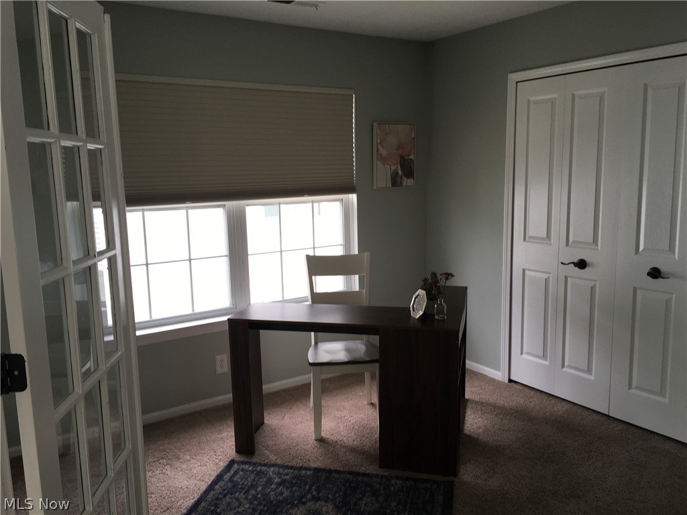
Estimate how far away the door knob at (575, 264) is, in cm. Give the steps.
Edges: (561, 261), (586, 268)
Real size ≈ 15.8 cm
Size in pixels = √((586 − 561)² + (268 − 261)²) = 26 px
Focal length ≈ 580 px
Distance = focal length × real size / size in pixels = 580 × 15.8 / 26 = 352.5 cm
